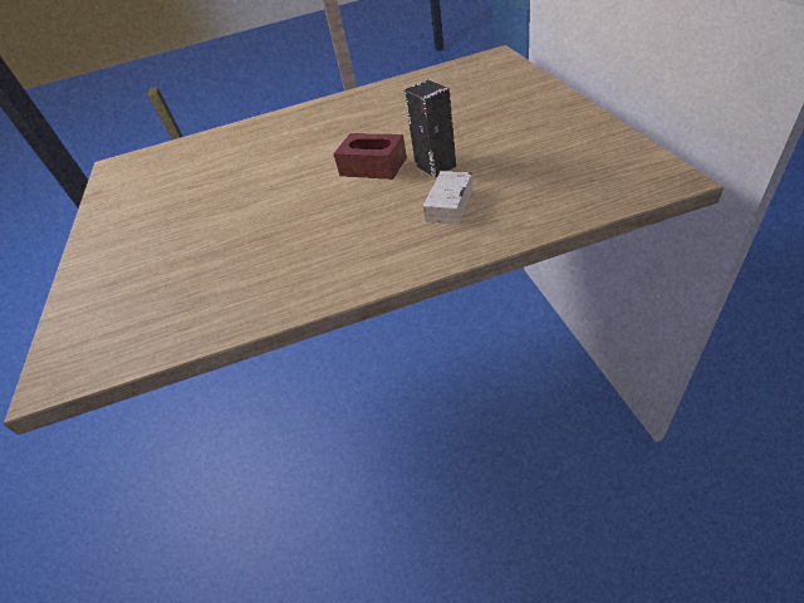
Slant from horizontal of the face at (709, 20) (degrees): 90°
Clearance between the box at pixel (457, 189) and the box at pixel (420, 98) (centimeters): 3 centimeters
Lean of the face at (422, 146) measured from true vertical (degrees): 0°
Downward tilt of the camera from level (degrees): 45°
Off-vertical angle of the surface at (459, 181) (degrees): 89°
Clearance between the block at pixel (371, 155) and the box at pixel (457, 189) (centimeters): 10 centimeters
